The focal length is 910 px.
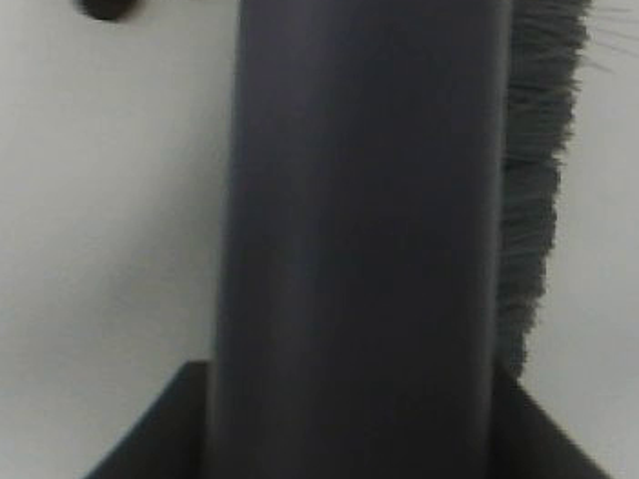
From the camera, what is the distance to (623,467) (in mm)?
195

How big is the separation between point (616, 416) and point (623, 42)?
7.7cm

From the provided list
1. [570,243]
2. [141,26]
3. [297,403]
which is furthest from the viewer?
[570,243]

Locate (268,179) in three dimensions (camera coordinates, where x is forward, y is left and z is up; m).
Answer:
(0.095, 0.005, 0.006)

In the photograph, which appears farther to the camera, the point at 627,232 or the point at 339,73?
the point at 627,232

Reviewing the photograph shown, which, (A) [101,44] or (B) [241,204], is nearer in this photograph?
(B) [241,204]

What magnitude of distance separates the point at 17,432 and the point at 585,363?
0.110m

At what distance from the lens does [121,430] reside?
0.165 meters

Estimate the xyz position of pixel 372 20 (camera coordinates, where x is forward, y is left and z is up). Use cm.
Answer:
(9.3, -0.5, 2.3)

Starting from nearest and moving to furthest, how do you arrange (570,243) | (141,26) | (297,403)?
(297,403) → (141,26) → (570,243)

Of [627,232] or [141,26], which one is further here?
[627,232]

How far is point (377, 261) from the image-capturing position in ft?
0.304

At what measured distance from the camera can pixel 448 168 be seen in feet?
0.311

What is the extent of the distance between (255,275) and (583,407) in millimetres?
117

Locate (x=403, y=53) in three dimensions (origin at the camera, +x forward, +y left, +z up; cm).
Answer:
(9.4, -0.9, 1.9)

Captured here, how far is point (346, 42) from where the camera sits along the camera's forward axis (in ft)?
0.305

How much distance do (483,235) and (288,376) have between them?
0.026 metres

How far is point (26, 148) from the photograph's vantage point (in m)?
0.150

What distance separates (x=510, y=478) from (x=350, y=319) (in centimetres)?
2.2

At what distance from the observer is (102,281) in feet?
0.519

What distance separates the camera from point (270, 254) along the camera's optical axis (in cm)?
9.4

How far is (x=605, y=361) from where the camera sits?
0.619ft
